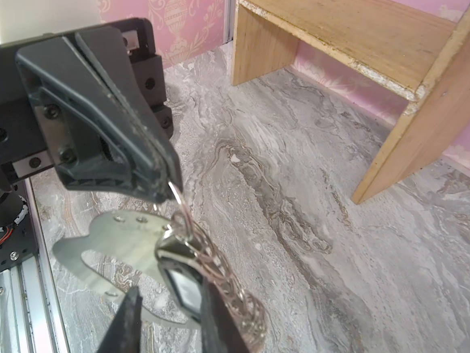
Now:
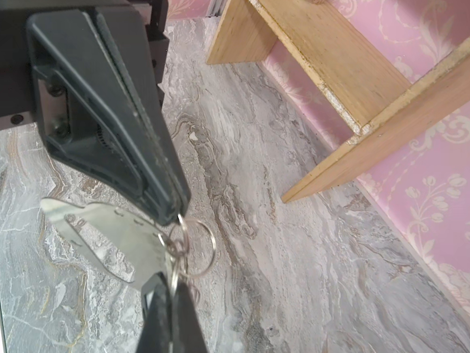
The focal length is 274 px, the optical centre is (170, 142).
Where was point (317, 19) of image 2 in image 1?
[331, 3]
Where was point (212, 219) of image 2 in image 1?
[275, 240]
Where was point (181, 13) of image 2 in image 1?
[199, 49]
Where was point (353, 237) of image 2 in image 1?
[462, 225]
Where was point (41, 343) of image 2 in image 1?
out of view
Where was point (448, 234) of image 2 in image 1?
out of view
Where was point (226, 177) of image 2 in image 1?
[280, 192]
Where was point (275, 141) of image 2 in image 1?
[328, 139]
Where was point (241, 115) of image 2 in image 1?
[282, 123]
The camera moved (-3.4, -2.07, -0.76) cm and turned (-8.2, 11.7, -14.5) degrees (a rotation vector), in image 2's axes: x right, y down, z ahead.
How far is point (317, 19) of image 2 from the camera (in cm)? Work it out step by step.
Match in image 1: (331, 3)
Lens distortion: small, but non-square pixels can throw off triangulation
Depth by eye ~ 54.6 cm
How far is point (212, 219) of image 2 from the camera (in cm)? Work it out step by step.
Match in image 1: (275, 240)
Lens distortion: small, but non-square pixels can throw off triangulation
Depth by eye ~ 49.6 cm
